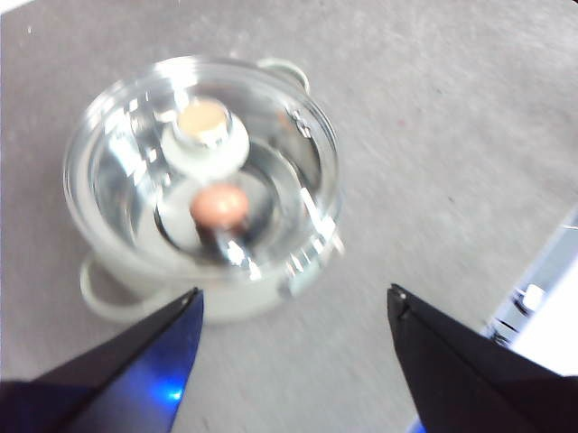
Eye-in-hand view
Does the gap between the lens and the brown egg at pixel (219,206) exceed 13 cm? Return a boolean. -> true
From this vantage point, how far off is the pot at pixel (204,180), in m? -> Close to 0.326 m.
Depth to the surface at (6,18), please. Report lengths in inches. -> About 23.4 in from the camera.
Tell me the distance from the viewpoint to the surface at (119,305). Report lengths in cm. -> Approximately 43.7 cm.
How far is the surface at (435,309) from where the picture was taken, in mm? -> The surface at (435,309) sits about 112 mm away.
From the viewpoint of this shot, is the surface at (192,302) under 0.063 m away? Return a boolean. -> false
